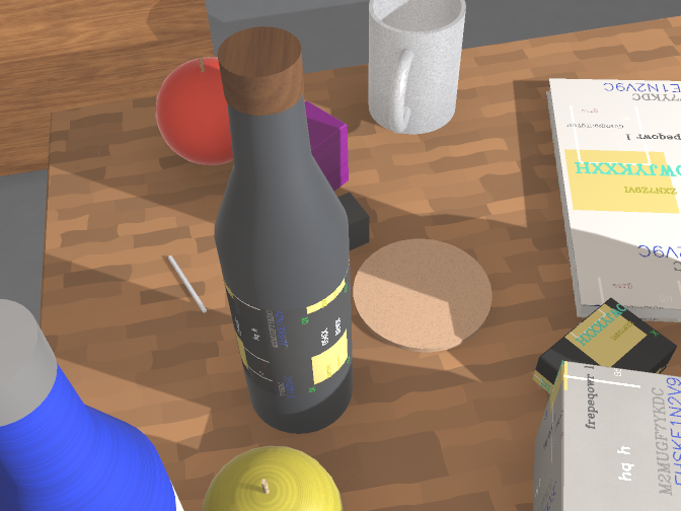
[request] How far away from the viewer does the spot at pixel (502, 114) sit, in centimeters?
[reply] Approximately 61.0 cm.
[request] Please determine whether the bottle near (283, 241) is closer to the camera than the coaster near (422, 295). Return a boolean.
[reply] true
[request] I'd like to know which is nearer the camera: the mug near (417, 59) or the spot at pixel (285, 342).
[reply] Going with the spot at pixel (285, 342).
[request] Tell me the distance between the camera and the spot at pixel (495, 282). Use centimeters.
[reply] Around 50.6 cm.
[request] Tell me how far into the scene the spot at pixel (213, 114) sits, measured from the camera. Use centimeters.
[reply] Depth: 53.0 cm.
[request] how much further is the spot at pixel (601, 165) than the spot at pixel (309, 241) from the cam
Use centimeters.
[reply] The spot at pixel (601, 165) is farther by 22.1 cm.
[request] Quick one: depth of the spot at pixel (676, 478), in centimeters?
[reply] 33.6 cm.
